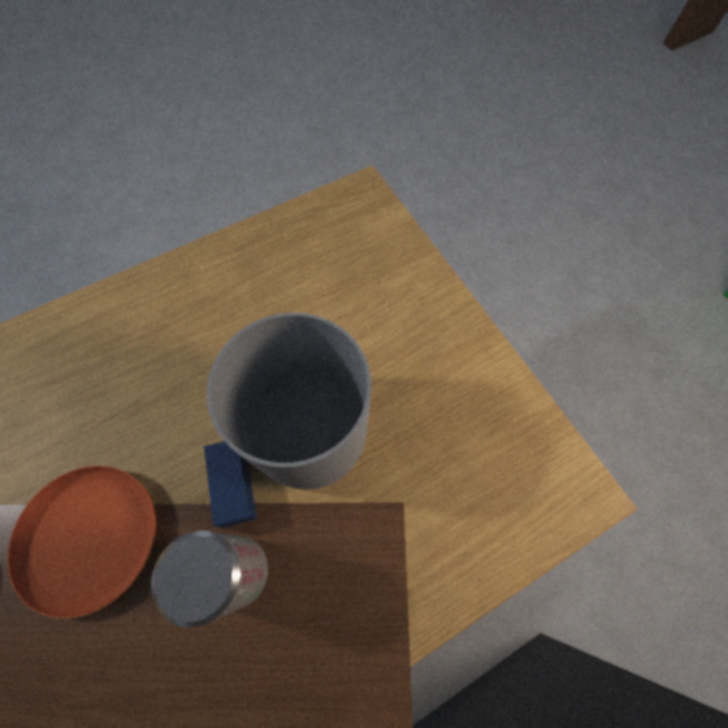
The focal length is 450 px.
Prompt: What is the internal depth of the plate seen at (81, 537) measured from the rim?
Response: 14 mm

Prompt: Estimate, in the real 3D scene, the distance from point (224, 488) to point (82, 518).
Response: 156 mm

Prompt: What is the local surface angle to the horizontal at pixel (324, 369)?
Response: 89 degrees

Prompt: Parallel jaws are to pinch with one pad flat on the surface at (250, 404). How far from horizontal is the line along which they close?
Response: 1 degree

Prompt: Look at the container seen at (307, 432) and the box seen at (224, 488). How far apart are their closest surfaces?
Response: 6 mm

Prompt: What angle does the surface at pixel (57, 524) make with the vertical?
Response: 90 degrees

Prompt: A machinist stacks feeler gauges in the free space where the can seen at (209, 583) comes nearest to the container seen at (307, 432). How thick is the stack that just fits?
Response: 59 mm

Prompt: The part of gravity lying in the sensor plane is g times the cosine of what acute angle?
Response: 67 degrees

